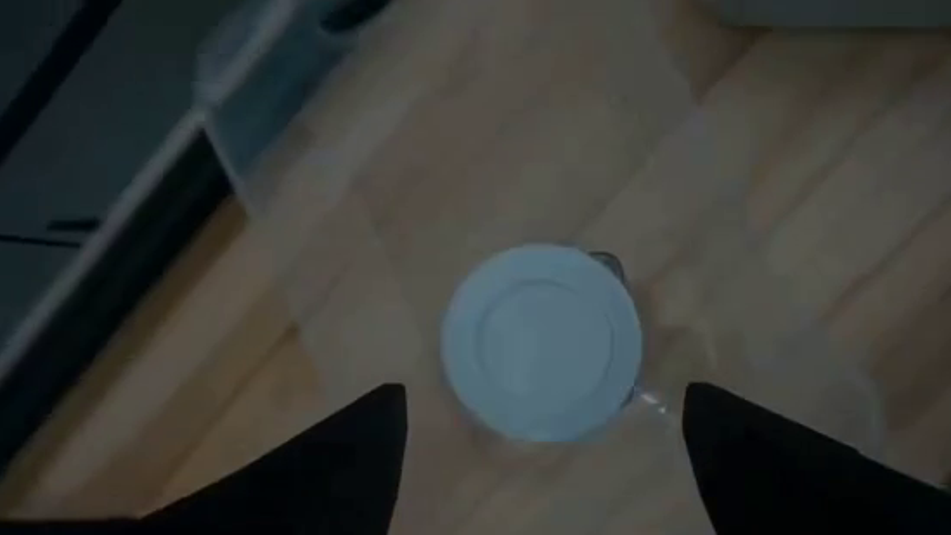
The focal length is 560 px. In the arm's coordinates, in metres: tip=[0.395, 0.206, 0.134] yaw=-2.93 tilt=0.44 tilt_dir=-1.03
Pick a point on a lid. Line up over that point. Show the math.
Lid: at (544, 341)
Spot straight below the gripper: (555, 405)
Offset right in the picture ≈ -0.002 m
Offset up in the picture ≈ 0.014 m
Picture right, in the arm's axes = (cos(yaw), sin(yaw)) = (cos(-2.93), sin(-2.93)) = (-0.978, -0.210)
Picture up, in the arm's axes = (-sin(yaw), cos(yaw)) = (0.210, -0.978)
Move = offset right × picture right + offset up × picture up = -0.002 × (-0.978, -0.210) + 0.014 × (0.210, -0.978) = (0.005, -0.013) m
New position = tip + move = (0.395, 0.206) + (0.005, -0.013) = (0.400, 0.193) m
Distance to move = √(0.005² + (-0.013)²) = 0.014 m
Already lined up (within 0.02 m)? 0.014 < 0.02, so yes
